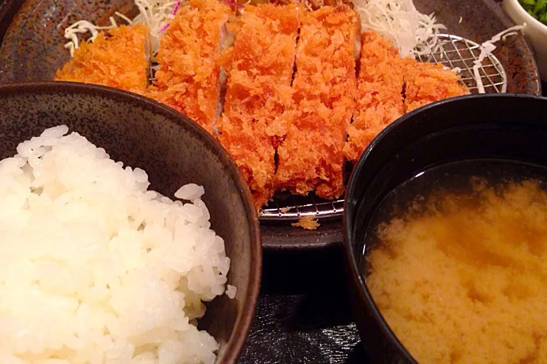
Input: What is the direct line distance between the green pickled vegetable seen at (545, 6) and the breaded pork cutlet seen at (259, 92) (cm)? Round it.
Output: 15 cm.
Input: What is the depth value of the wire rack (cm)? Round it.
Output: 29 cm.
